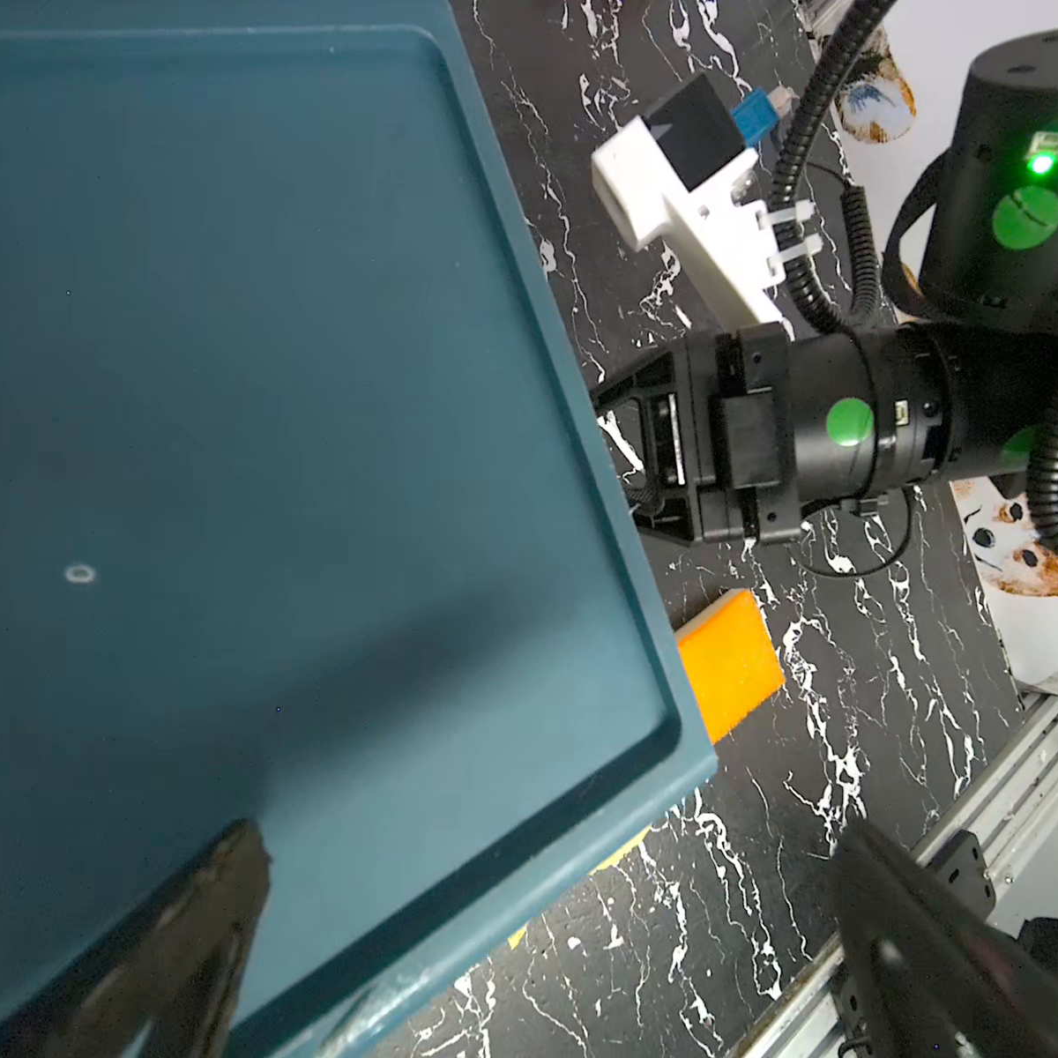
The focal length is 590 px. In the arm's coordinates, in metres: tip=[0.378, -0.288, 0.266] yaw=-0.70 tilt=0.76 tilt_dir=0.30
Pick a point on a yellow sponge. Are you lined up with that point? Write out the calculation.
Yellow sponge: at (729, 655)
Where the gripper would land, going straight down: (494, 804)
Offset right in the image ≈ 0.251 m
Offset up in the image ≈ 0.008 m
Image right, in the arm's axes = (cos(yaw), sin(yaw)) = (cos(-0.70), sin(-0.70)) = (0.765, -0.644)
Image up, in the arm's axes = (-sin(yaw), cos(yaw)) = (0.644, 0.765)
Move = offset right · image right + offset up · image up = 0.251 · (0.765, -0.644) + 0.008 · (0.644, 0.765) = (0.197, -0.156) m
Goal = tip + move = (0.378, -0.288) + (0.197, -0.156) = (0.575, -0.444) m
Length of the move = √(0.197² + (-0.156)²) = 0.251 m
Lined up (within 0.02 m)? 0.251 ≥ 0.02, so no
